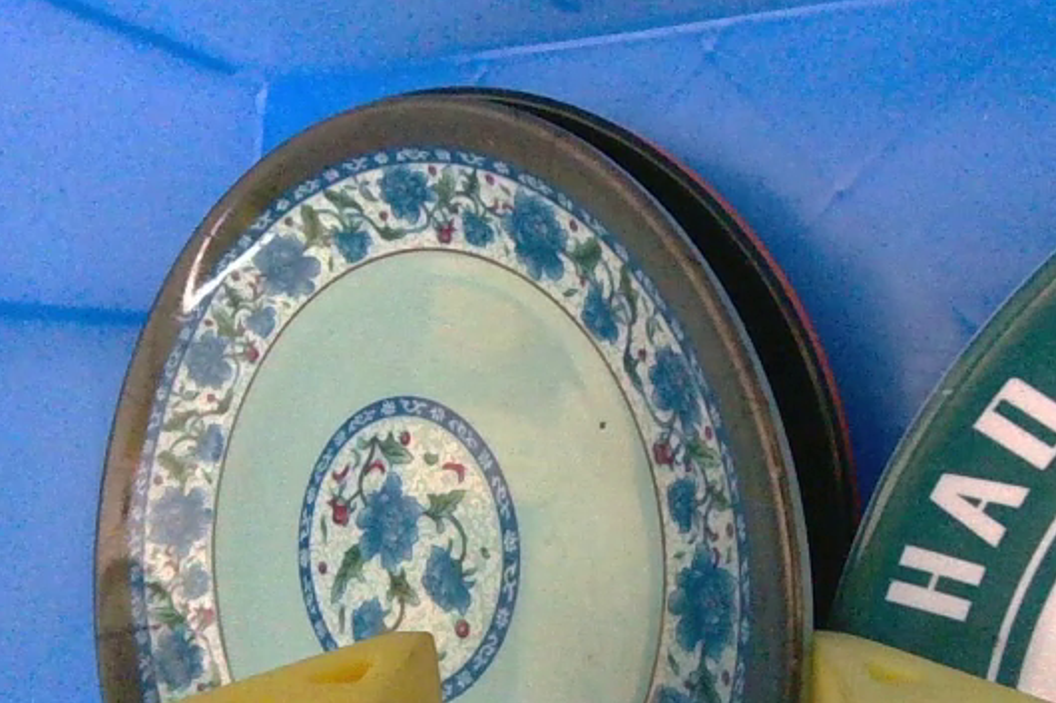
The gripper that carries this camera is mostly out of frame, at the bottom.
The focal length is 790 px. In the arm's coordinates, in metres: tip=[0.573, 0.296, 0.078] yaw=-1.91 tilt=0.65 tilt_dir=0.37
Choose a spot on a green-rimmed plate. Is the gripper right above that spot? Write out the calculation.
Green-rimmed plate: at (1051, 550)
Going straight down, the gripper lands at: (672, 633)
Error right in the picture ≈ 0.047 m
Error up in the picture ≈ 0.014 m
Picture right, in the arm's axes = (cos(yaw), sin(yaw)) = (cos(-1.91), sin(-1.91)) = (-0.333, -0.943)
Picture up, in the arm's axes = (-sin(yaw), cos(yaw)) = (0.943, -0.333)
Move = error right × picture right + error up × picture up = 0.047 × (-0.333, -0.943) + 0.014 × (0.943, -0.333) = (-0.002, -0.049) m
Goal = tip + move = (0.573, 0.296) + (-0.002, -0.049) = (0.571, 0.247) m
Distance to move = √((-0.002)² + (-0.049)²) = 0.049 m
Lined up (within 0.02 m)? 0.049 ≥ 0.02, so no
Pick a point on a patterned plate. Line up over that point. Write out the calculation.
Patterned plate: at (447, 391)
Going straight down, the gripper lands at: (672, 633)
Error right in the picture ≈ -0.045 m
Error up in the picture ≈ 0.034 m
Picture right, in the arm's axes = (cos(yaw), sin(yaw)) = (cos(-1.91), sin(-1.91)) = (-0.333, -0.943)
Picture up, in the arm's axes = (-sin(yaw), cos(yaw)) = (0.943, -0.333)
Move = error right × picture right + error up × picture up = -0.045 × (-0.333, -0.943) + 0.034 × (0.943, -0.333) = (0.047, 0.031) m
Goal = tip + move = (0.573, 0.296) + (0.047, 0.031) = (0.620, 0.327) m
Distance to move = √(0.047² + 0.031²) = 0.056 m
Already lined up (within 0.02 m)? 0.056 ≥ 0.02, so no
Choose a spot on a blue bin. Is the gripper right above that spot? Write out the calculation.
Blue bin: at (917, 98)
Going straight down, the gripper lands at: (672, 633)
Error right in the picture ≈ 0.030 m
Error up in the picture ≈ 0.080 m
Picture right, in the arm's axes = (cos(yaw), sin(yaw)) = (cos(-1.91), sin(-1.91)) = (-0.333, -0.943)
Picture up, in the arm's axes = (-sin(yaw), cos(yaw)) = (0.943, -0.333)
Move = error right × picture right + error up × picture up = 0.030 × (-0.333, -0.943) + 0.080 × (0.943, -0.333) = (0.065, -0.055) m
Goal = tip + move = (0.573, 0.296) + (0.065, -0.055) = (0.638, 0.241) m
Distance to move = √(0.065² + (-0.055)²) = 0.085 m
Lined up (within 0.02 m)? 0.085 ≥ 0.02, so no
